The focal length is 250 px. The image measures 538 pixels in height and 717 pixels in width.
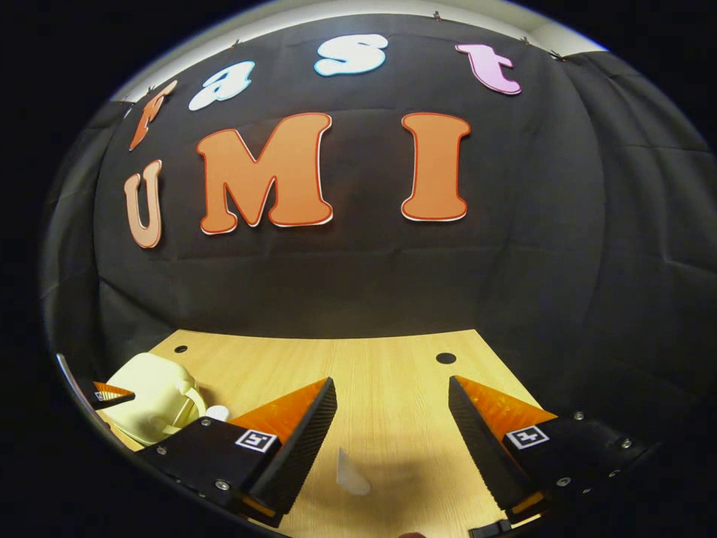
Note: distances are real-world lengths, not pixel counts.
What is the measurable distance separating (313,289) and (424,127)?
1.662 feet

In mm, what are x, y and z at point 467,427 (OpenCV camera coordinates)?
(55, 95, 91)

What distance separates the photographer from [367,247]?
53.9cm

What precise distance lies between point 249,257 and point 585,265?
827mm

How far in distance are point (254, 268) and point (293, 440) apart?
1.795 ft

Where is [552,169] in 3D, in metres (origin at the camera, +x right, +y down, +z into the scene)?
(0.493, -0.307, 0.421)

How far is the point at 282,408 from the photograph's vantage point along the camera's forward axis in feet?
0.344

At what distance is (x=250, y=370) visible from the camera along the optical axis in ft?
1.693

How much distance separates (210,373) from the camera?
48.7 centimetres

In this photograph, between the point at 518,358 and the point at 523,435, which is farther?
the point at 518,358

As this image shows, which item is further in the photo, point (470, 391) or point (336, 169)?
point (336, 169)

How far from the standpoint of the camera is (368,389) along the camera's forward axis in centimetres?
44.8

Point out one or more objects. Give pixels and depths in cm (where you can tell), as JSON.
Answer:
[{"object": "table", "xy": [385, 352], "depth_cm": 58.1}, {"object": "suitcase", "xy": [153, 395]}, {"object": "white tube", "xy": [352, 472]}]

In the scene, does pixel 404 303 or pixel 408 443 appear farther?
pixel 404 303

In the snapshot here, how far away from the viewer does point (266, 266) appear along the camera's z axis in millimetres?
560

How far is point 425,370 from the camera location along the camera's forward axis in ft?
1.604

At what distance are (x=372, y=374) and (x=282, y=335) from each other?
299 mm

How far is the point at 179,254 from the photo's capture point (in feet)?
1.788
